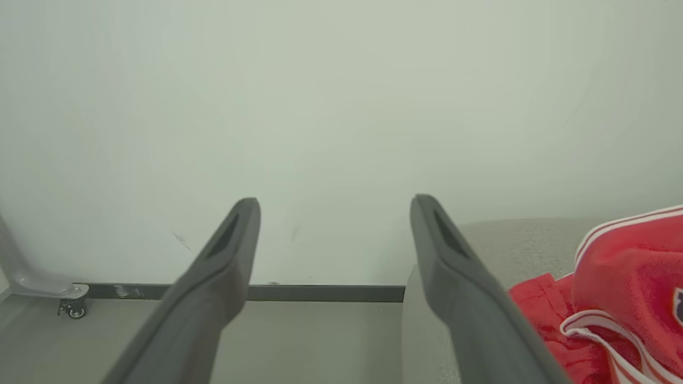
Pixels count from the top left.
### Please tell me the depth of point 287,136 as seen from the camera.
68.4 cm

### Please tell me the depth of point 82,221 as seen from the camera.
81.9 cm

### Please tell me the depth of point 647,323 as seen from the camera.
18.5 cm

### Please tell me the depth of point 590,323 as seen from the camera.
22.7 cm

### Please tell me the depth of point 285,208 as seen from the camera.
75.9 cm

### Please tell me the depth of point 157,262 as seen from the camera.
85.9 cm

